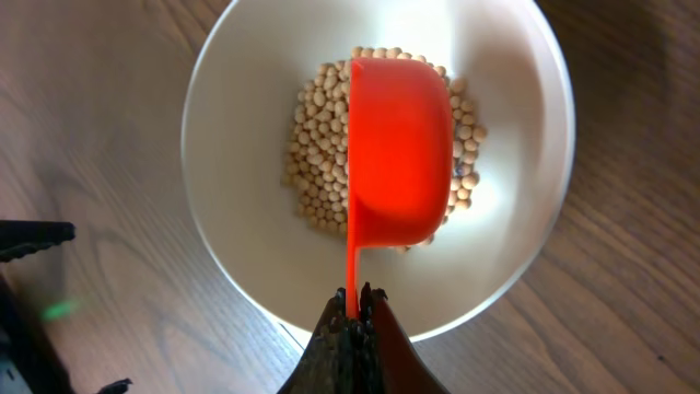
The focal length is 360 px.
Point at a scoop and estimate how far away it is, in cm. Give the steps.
Pixel: (399, 119)
Endpoints: (349, 188), (449, 189)
Size in pixels = sqrt((449 - 349)^2 + (189 - 188)^2) = 100 px
Physical size ≈ 2.7 cm
Depth = focal length * physical size / size in pixels = 360 * 2.7 / 100 = 9.7 cm
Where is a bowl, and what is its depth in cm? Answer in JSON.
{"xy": [489, 38], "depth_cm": 14.2}
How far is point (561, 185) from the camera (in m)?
0.114
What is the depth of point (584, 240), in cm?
20.2
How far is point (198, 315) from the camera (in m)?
0.313
